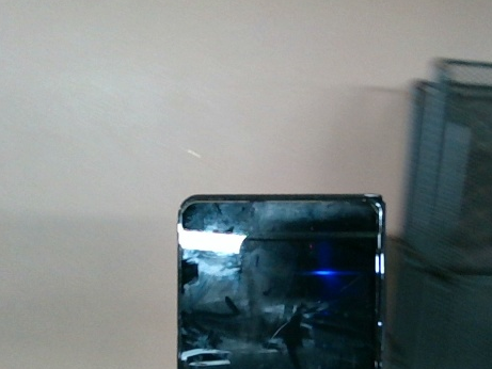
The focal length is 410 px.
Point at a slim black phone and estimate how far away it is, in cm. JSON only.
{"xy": [281, 272], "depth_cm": 14.9}
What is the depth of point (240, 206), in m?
0.15
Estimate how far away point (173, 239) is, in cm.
37.2
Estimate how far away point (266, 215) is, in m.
0.15
